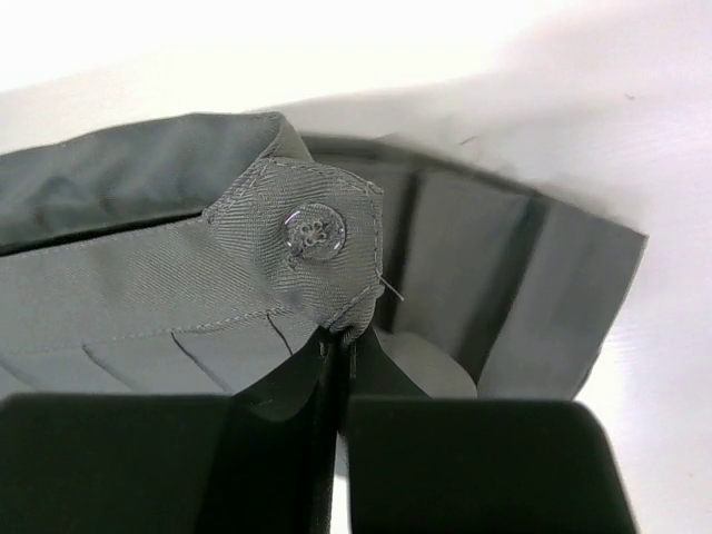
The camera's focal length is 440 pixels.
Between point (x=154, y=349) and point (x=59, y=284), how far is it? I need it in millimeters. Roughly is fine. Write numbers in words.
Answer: Fifty-six millimetres.
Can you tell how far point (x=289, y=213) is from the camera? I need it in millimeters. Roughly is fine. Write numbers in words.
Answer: One hundred sixty-six millimetres.
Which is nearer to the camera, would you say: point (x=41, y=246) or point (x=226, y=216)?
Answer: Point (x=226, y=216).
